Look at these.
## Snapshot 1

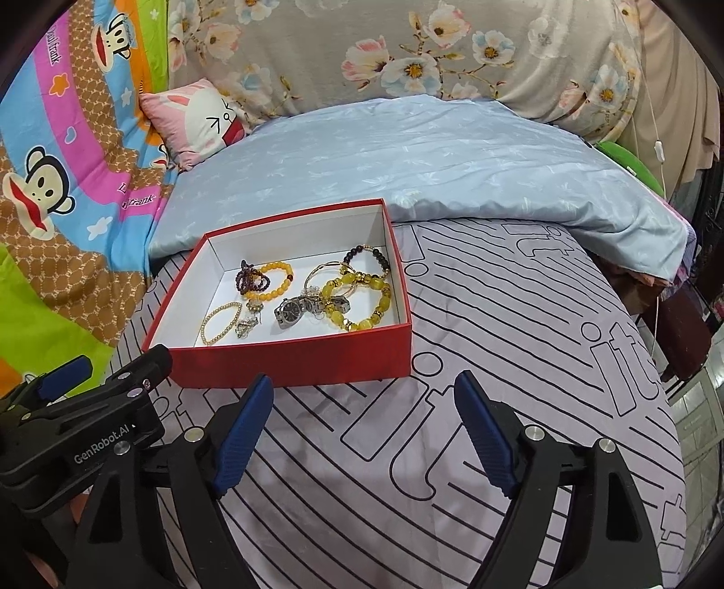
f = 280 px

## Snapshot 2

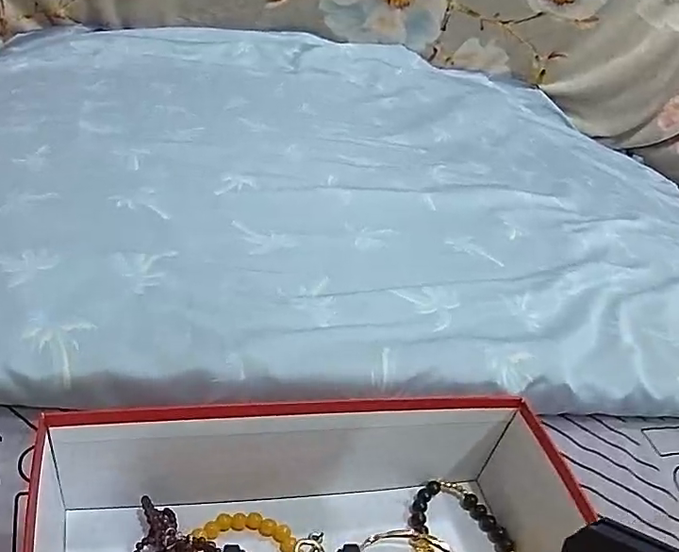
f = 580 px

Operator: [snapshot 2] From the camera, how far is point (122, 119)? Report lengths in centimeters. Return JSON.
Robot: {"estimate_cm": 56.7}
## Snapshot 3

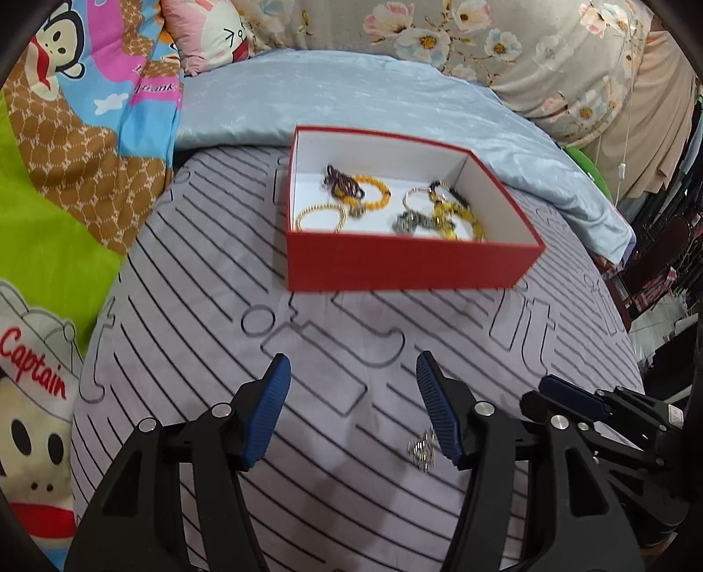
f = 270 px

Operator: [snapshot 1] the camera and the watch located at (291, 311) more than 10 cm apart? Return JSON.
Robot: {"estimate": true}
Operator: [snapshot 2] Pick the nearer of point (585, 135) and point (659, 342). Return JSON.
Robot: {"estimate": "point (659, 342)"}
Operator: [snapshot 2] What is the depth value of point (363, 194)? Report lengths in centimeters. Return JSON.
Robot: {"estimate_cm": 52.1}
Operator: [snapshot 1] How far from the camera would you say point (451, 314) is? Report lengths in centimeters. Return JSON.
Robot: {"estimate_cm": 25.7}
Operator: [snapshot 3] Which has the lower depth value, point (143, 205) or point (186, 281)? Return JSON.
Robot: {"estimate": "point (186, 281)"}
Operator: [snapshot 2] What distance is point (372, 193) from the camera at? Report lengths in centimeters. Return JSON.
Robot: {"estimate_cm": 52.6}
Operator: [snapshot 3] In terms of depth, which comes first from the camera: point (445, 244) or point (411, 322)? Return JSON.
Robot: {"estimate": "point (445, 244)"}
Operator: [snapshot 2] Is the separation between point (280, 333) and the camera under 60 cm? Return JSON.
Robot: {"estimate": true}
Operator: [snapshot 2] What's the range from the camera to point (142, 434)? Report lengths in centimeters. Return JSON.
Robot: {"estimate_cm": 22.3}
